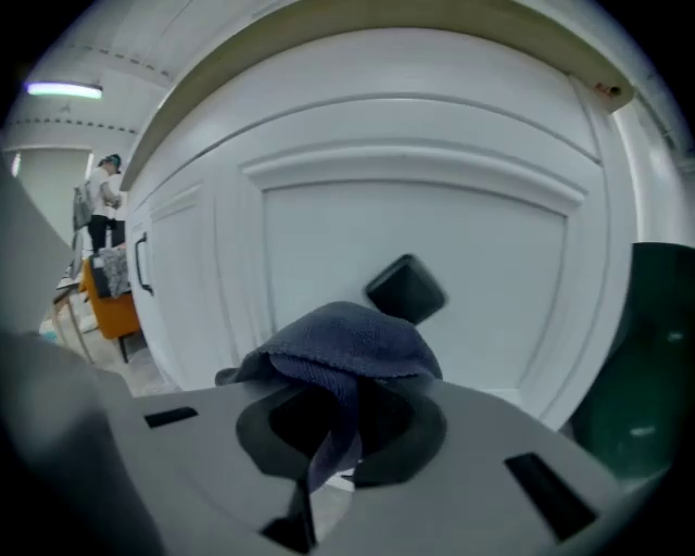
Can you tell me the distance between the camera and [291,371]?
81 millimetres

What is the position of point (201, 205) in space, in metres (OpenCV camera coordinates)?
(-0.120, -0.062, 0.103)

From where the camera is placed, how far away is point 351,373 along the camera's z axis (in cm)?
8.7

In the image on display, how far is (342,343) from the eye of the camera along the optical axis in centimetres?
9.3

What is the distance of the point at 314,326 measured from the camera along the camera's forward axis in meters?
0.098

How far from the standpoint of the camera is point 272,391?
0.215 feet

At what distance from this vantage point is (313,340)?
0.093 meters

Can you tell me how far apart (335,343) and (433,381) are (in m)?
0.058

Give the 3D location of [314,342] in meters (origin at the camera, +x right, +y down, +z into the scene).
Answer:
(-0.019, 0.036, 0.091)

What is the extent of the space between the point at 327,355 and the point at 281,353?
0.085 ft

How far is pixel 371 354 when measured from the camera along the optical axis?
0.091 m

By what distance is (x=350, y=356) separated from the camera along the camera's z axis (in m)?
0.089

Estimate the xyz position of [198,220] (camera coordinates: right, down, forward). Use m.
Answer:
(-0.126, -0.051, 0.107)

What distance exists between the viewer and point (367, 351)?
3.62 inches
